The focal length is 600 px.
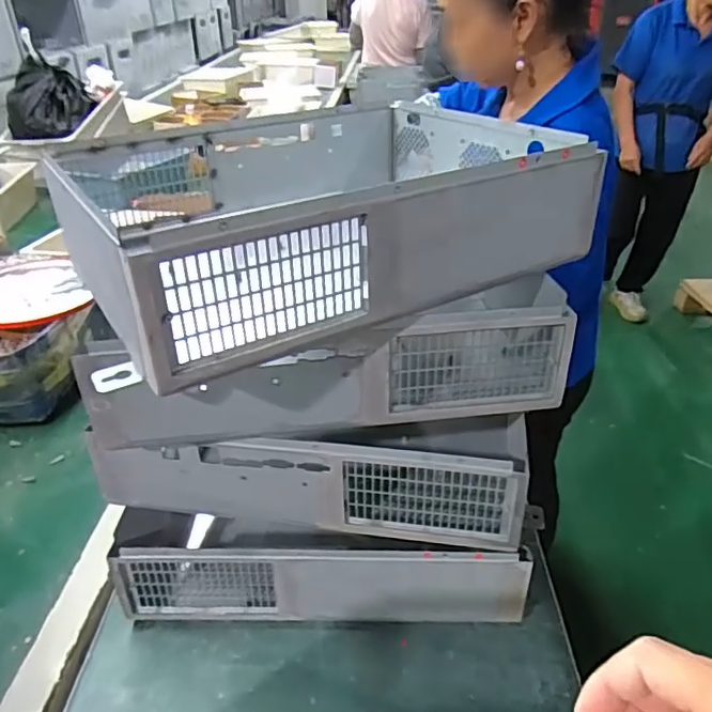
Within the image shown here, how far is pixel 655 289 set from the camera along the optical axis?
7.857ft

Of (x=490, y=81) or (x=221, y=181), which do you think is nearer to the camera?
(x=221, y=181)

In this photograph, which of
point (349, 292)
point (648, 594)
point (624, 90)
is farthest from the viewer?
point (624, 90)

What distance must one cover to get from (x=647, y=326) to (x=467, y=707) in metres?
2.190

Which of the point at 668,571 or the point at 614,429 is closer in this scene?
the point at 668,571

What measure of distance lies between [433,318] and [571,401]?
2.507ft

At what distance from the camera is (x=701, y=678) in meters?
0.201

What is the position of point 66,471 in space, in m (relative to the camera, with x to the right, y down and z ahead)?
(-0.404, 0.162, 0.838)

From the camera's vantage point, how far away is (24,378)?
88.1 centimetres

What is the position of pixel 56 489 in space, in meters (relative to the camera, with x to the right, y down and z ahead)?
(-0.408, 0.181, 0.817)

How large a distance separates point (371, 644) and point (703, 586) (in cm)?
127.9

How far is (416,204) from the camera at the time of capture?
43.8 centimetres

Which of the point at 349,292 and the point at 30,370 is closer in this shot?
the point at 349,292

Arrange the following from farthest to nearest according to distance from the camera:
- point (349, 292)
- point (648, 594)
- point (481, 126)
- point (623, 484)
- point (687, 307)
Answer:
point (687, 307) > point (623, 484) > point (648, 594) > point (481, 126) > point (349, 292)

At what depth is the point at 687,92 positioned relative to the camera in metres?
1.903

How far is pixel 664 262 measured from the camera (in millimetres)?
2354

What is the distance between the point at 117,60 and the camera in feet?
7.978

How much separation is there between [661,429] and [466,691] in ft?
4.895

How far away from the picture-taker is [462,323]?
510mm

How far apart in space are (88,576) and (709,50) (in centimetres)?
214.3

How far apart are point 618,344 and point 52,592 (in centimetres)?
217.0

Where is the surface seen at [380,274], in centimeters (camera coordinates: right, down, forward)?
(1.8, -6.1, 44.6)

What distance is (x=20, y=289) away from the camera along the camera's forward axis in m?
1.007
